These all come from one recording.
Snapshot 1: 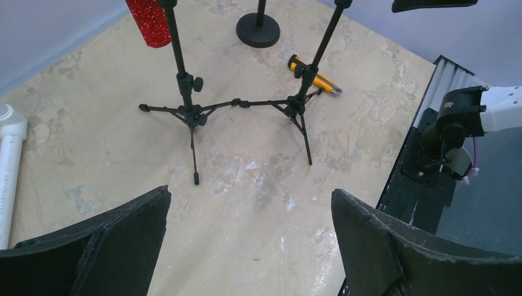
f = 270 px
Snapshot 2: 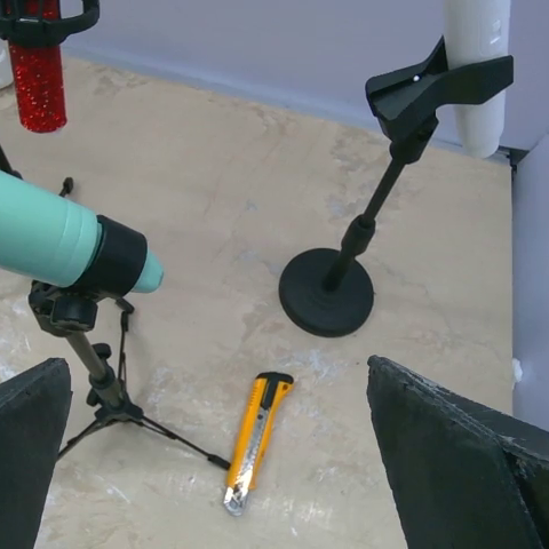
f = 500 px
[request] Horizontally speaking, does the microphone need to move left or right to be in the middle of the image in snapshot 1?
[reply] right
